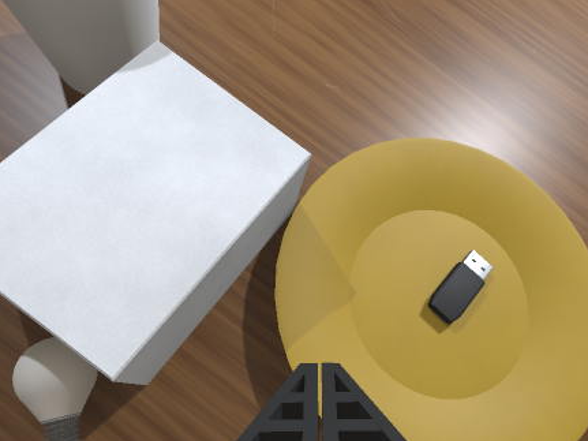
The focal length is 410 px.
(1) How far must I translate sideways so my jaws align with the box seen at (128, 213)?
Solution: 2.7 inches to the left.
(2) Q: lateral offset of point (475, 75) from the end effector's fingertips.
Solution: Close to 4.3 inches to the right.
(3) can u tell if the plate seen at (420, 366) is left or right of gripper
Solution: Looks like right.
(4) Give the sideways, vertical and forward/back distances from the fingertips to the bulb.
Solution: The move is 4.0 inches to the left, 1.2 inches down and 1.2 inches forward.
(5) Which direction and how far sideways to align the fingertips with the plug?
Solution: Close to 3.0 inches to the right.
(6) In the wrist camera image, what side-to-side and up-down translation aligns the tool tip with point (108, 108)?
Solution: 3.2 inches to the left and 2.6 inches up.
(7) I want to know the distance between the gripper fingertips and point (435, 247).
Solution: It's 5.6 inches.
